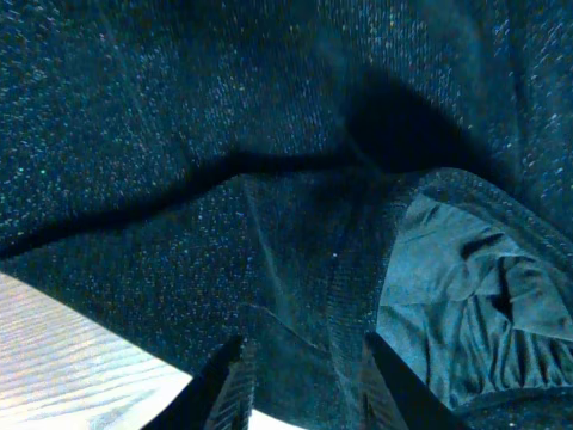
Question: How far from the camera would you say the surface at (x=264, y=210) is? Use metres. No need to be exact. Just the number.
Answer: 0.27

Question: how far is the surface at (x=47, y=338) from the clothes at (x=211, y=120) in real life
Use metres. No need to be exact. Just the number.
Answer: 0.20

Question: I'd like to know the distance between the surface at (x=82, y=319) and the surface at (x=426, y=215). Use metres. No need to be exact. Just the number.
Answer: 0.26

Question: How far is the clothes at (x=211, y=120) from me, looking through this camera? Use metres. No need to be exact. Just the number.
Answer: 0.27

